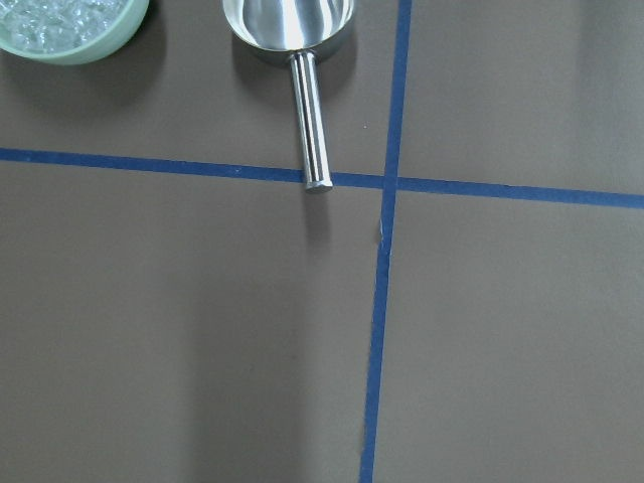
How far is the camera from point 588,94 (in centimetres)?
34.8

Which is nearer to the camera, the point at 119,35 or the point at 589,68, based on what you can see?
the point at 119,35

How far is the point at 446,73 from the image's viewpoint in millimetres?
354

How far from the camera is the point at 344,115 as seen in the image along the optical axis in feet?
1.17

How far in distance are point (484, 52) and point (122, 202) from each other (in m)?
0.30

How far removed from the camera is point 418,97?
35.4 centimetres

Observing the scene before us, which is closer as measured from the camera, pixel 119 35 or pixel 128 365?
pixel 119 35

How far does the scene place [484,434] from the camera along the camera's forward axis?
1.126 feet

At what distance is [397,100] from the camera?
35.5 centimetres

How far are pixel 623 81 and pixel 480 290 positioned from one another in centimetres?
19.0

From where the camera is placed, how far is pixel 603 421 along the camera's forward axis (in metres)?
0.34

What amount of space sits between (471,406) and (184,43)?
0.35m

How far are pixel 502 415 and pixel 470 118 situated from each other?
0.730 ft

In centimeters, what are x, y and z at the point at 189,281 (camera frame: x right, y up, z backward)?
(-10.3, -3.2, -35.9)

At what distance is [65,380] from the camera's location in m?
0.36

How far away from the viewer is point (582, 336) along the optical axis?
13.45 inches

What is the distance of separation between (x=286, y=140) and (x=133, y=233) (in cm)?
14.0

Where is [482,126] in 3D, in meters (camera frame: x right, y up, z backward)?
(0.120, 0.086, -0.351)

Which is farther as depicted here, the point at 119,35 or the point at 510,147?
the point at 510,147

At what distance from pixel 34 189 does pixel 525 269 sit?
385 mm

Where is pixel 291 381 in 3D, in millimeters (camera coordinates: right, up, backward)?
(-24, -108, -352)
